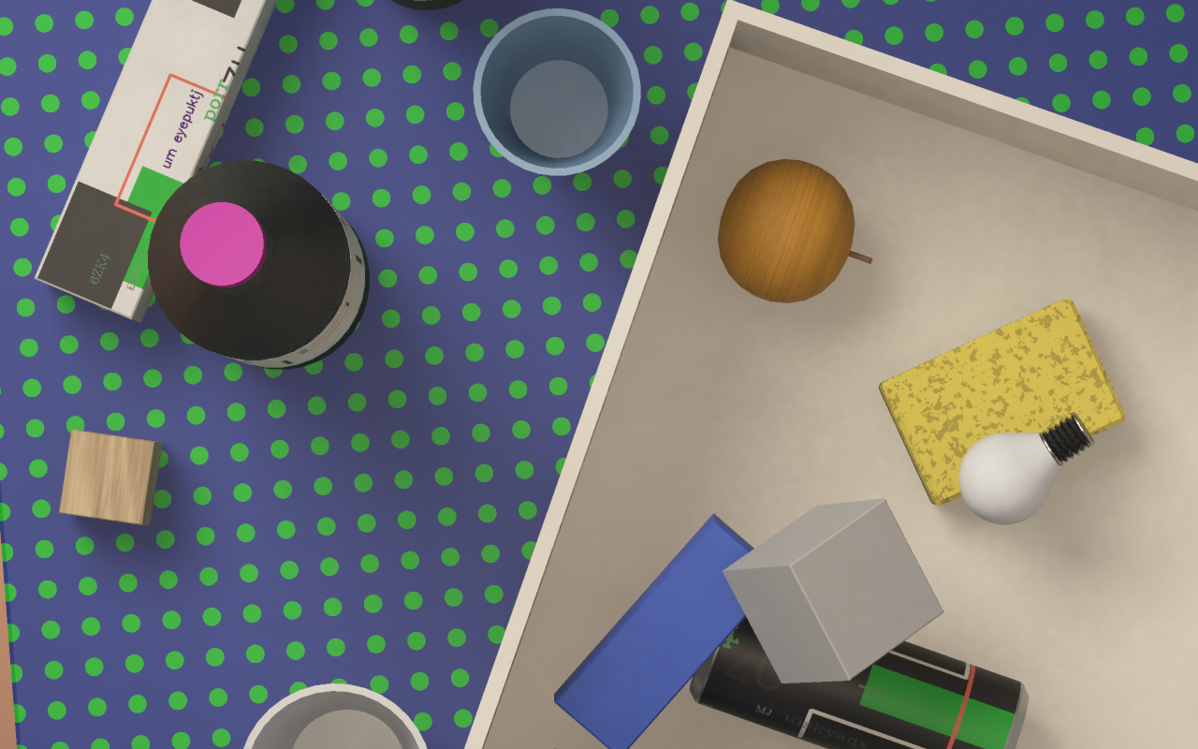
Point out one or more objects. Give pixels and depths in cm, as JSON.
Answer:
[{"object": "sponge", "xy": [1000, 392], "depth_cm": 193.1}, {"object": "block", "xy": [658, 640], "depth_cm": 188.4}]

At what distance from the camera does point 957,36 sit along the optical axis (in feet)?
6.448

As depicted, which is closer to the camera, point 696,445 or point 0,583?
point 696,445

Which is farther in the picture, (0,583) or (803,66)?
(0,583)

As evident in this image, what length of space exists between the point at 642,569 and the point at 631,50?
220 millimetres

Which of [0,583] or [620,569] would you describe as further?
[0,583]

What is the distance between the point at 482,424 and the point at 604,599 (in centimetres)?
9.0

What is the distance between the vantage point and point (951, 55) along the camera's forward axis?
196.5cm

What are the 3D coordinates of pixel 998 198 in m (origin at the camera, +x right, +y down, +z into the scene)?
(0.169, -0.075, 1.961)

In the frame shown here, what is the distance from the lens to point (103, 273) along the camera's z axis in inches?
75.62

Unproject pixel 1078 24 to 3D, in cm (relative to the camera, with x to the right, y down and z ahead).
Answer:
(20.4, -14.8, 196.5)

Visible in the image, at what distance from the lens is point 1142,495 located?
195.8 cm

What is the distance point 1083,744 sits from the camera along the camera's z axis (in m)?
1.955

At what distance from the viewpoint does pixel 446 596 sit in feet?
6.431

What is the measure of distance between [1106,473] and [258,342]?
0.399m

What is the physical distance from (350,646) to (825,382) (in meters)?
0.230

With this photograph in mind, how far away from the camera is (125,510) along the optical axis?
1926mm

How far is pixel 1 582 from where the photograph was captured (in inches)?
104.01
